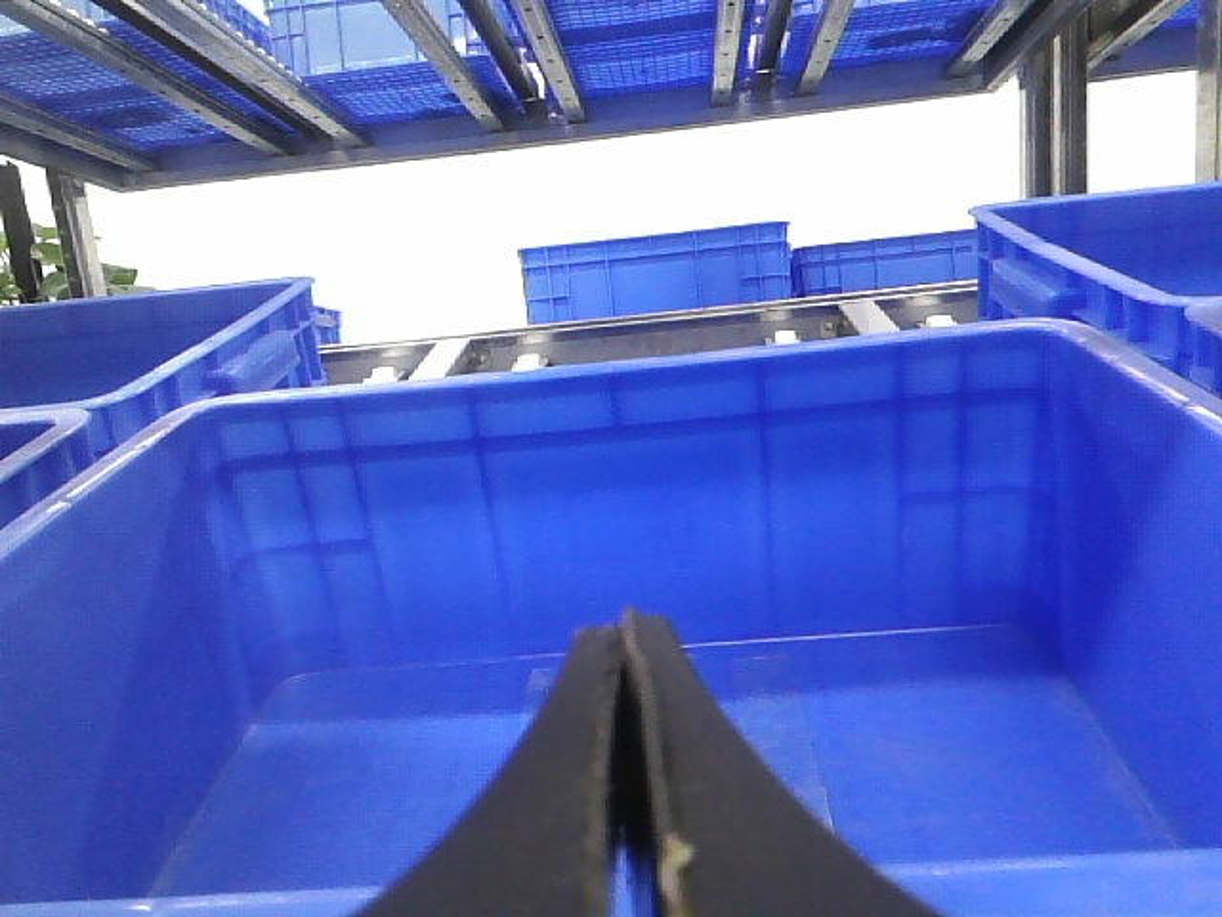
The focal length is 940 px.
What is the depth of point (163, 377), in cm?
53.1
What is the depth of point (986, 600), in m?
0.48
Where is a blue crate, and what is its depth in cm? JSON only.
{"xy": [728, 266], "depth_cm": 147.1}
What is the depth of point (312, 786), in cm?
43.4
